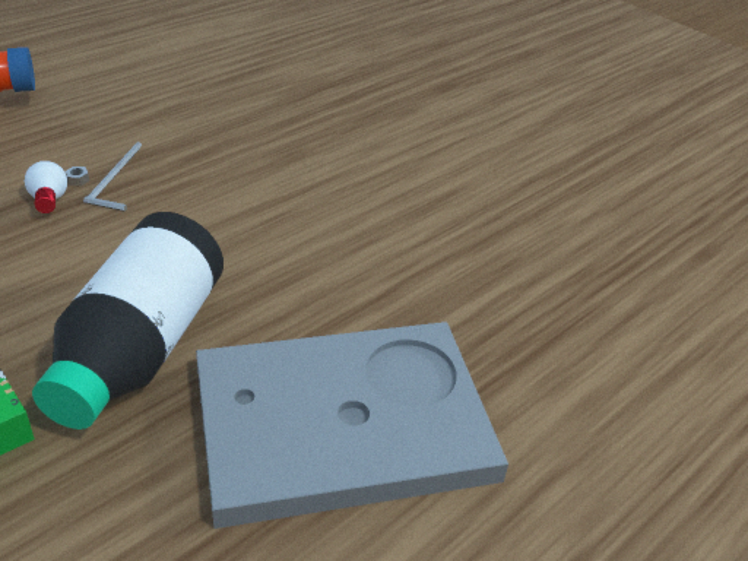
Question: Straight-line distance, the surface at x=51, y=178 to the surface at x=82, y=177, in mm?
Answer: 30 mm

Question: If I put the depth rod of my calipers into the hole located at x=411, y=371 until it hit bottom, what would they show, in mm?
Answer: 4 mm

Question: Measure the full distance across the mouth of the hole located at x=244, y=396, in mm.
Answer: 10 mm

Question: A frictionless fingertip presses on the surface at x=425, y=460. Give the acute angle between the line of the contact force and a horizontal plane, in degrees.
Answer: 90°

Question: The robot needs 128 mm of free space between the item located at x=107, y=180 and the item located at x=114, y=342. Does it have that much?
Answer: no

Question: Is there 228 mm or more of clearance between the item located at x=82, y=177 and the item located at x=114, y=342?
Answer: no

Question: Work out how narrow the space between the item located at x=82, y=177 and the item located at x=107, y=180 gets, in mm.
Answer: 9 mm

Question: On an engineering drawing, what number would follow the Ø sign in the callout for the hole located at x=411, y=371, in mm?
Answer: 46 mm

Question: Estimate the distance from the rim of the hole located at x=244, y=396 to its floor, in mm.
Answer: 4 mm

